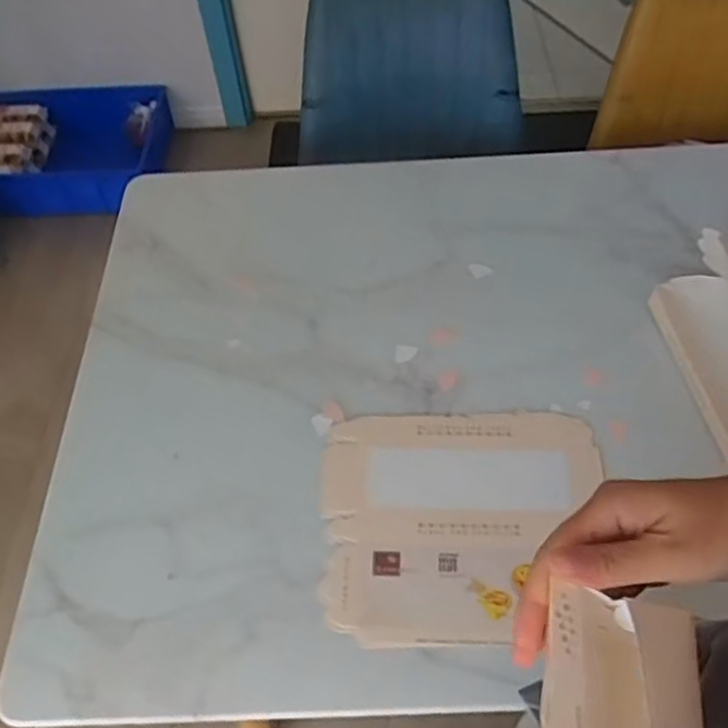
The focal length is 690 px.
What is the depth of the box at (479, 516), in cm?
71.8
